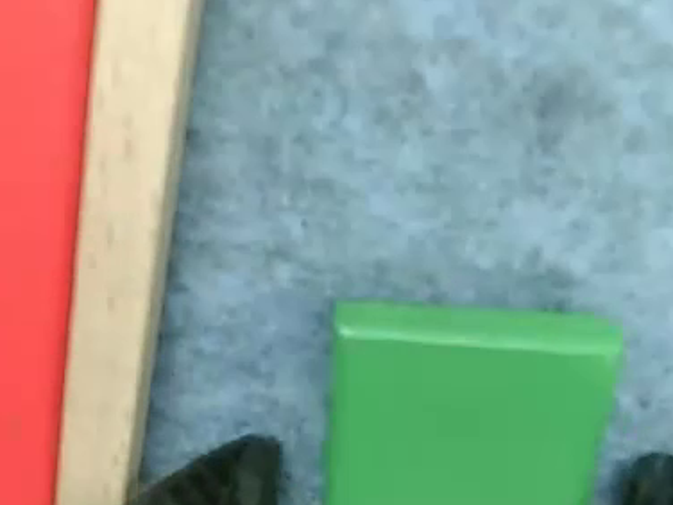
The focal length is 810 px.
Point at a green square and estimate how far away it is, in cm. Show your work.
Pixel: (473, 412)
Edges: (332, 424), (600, 441)
Span in the image = √((600 − 332)² + (441 − 424)²) = 269 px
Actual span ≈ 3.4 cm
Depth = focal length × actual span / span in the image = 810 × 3.4 / 269 = 10.2 cm
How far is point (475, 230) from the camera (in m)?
0.102
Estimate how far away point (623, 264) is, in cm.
10.3
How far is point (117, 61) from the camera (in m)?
0.086
